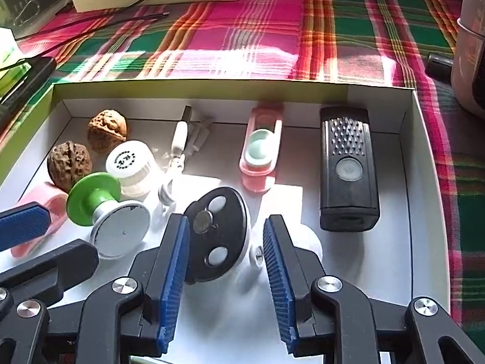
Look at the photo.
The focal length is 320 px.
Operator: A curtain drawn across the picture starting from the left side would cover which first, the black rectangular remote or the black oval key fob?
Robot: the black oval key fob
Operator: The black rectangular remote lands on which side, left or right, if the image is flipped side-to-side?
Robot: left
